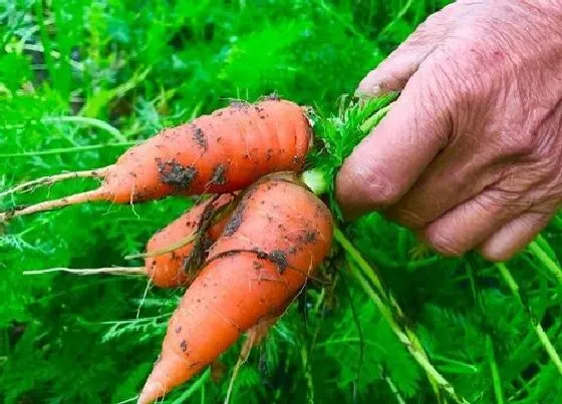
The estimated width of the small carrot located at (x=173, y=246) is 21 millimetres.
